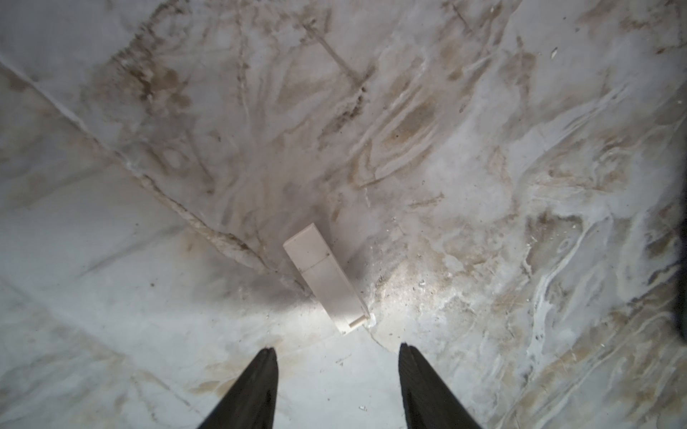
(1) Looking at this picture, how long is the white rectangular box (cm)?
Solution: 5.5
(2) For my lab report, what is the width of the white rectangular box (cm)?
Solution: 1.8
